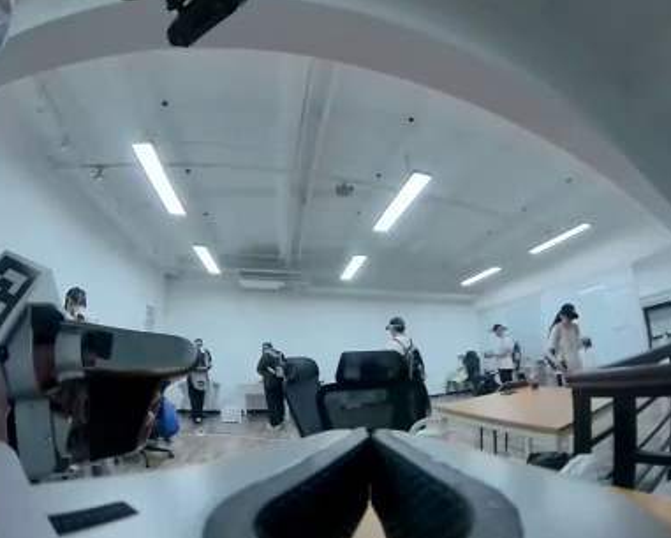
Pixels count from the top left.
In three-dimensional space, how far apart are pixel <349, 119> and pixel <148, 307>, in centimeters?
About 482.2 cm.

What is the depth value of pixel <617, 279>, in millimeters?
About 3213 mm.

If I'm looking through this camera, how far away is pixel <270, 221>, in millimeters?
About 4504 mm.

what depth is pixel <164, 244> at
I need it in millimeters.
About 4847 mm.

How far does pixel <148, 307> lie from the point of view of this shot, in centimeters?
About 467.1 cm.

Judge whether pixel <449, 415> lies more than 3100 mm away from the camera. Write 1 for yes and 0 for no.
0

